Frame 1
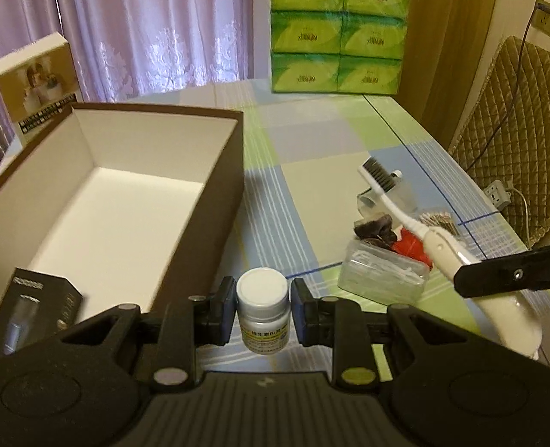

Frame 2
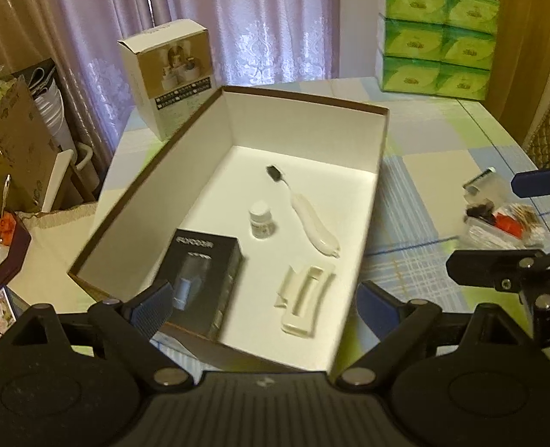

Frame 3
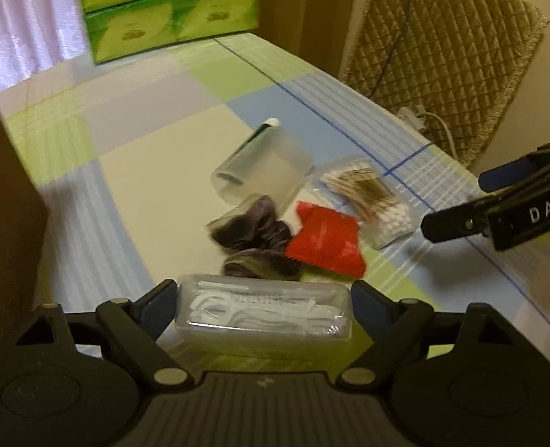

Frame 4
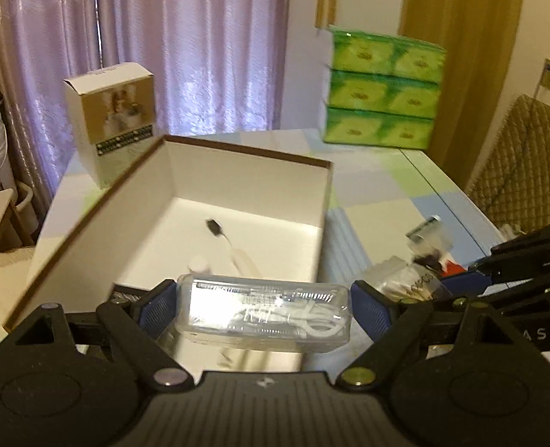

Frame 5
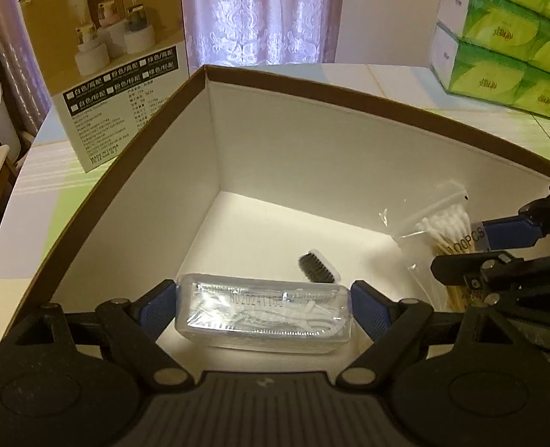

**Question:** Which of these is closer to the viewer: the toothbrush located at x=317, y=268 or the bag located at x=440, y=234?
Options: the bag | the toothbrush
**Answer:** the bag

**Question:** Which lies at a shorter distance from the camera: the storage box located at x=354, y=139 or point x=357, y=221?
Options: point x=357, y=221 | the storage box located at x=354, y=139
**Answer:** the storage box located at x=354, y=139

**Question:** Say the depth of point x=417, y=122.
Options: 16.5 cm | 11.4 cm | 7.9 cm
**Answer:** 16.5 cm

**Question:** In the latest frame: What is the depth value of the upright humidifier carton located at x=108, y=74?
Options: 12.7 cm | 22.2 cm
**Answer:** 22.2 cm

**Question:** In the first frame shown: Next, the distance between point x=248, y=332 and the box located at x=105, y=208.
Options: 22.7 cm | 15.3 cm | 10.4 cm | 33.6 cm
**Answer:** 33.6 cm

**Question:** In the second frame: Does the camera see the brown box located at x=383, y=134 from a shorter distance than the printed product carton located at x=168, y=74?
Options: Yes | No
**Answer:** Yes

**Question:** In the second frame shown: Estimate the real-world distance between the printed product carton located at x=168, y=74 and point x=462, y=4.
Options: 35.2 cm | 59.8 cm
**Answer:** 59.8 cm

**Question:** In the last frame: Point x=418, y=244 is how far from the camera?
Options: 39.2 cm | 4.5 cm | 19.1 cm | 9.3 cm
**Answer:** 19.1 cm

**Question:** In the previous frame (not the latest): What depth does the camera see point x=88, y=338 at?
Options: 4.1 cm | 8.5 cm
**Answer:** 8.5 cm

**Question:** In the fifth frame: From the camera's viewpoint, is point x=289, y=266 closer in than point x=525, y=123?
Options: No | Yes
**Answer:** Yes

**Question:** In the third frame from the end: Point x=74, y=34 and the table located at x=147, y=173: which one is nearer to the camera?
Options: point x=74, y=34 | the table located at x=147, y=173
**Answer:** the table located at x=147, y=173

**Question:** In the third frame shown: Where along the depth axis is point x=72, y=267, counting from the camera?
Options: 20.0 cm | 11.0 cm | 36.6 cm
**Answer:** 20.0 cm

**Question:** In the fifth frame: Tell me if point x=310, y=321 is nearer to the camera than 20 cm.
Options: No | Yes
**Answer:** Yes

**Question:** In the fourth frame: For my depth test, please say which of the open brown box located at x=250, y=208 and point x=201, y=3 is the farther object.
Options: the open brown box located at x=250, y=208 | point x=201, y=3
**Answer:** point x=201, y=3

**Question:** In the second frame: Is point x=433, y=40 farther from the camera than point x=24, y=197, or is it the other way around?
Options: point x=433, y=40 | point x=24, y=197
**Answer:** point x=24, y=197

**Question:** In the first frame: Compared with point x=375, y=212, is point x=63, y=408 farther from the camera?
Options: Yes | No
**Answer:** No

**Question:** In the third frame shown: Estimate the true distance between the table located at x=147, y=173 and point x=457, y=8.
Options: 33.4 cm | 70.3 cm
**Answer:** 70.3 cm

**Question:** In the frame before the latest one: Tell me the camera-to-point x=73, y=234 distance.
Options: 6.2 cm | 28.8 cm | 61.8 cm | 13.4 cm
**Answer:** 28.8 cm

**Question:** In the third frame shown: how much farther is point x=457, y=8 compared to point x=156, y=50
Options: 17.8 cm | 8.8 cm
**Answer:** 8.8 cm

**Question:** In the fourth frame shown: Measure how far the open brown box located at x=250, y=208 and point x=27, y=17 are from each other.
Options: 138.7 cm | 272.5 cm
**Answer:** 138.7 cm

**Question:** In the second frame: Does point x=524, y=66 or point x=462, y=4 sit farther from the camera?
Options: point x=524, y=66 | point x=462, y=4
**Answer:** point x=524, y=66

